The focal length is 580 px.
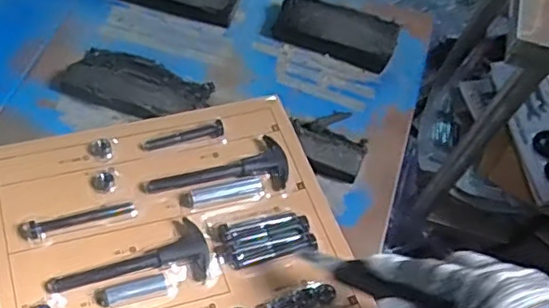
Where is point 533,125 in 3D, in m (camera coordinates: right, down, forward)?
(0.627, -0.063, 1.579)

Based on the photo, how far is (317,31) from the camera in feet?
2.278

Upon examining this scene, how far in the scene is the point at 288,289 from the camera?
1.651 feet

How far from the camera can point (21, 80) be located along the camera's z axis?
621 mm

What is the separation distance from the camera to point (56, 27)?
0.670m

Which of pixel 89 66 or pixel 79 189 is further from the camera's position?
pixel 89 66

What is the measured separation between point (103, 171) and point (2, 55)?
23.3cm

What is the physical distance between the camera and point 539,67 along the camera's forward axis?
1.095 meters

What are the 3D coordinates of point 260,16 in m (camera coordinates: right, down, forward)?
(-0.020, -0.167, 0.735)

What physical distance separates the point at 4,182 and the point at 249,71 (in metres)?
0.297

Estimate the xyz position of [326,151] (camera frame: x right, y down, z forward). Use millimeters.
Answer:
(50, -2, 598)

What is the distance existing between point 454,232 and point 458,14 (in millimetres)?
938

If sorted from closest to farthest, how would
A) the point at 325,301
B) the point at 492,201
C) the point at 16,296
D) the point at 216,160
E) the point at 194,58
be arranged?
1. the point at 16,296
2. the point at 325,301
3. the point at 216,160
4. the point at 194,58
5. the point at 492,201

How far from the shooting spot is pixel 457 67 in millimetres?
1734

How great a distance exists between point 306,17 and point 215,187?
265mm

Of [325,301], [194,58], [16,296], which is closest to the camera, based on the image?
[16,296]

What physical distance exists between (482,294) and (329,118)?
0.286 m

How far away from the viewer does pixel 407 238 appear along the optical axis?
5.066 feet

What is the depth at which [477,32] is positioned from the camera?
1768 mm

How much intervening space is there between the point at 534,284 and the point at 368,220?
21.4 centimetres

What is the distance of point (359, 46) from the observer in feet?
2.227

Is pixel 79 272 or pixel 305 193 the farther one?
pixel 305 193

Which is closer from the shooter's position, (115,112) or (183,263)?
(183,263)
